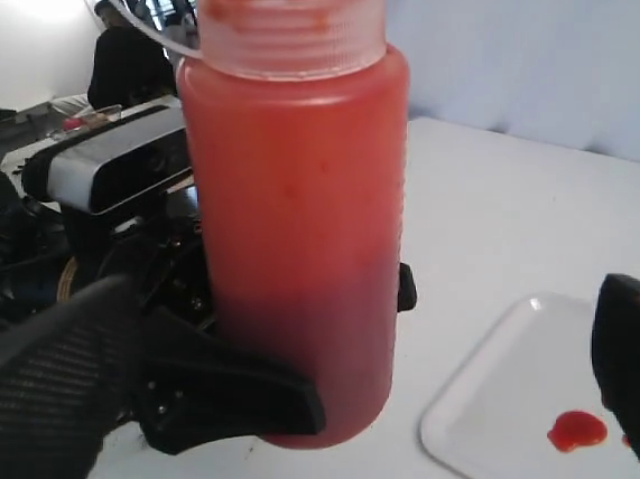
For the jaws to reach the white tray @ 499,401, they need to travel 11 centimetres right, 24 centimetres down and 25 centimetres forward.
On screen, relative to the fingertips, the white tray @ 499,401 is lower.
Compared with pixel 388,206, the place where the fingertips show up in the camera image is lower.
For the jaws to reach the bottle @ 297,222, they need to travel 2 centimetres left, 1 centimetre up and 4 centimetres forward.
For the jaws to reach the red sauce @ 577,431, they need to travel 16 centimetres right, 23 centimetres down and 21 centimetres forward.
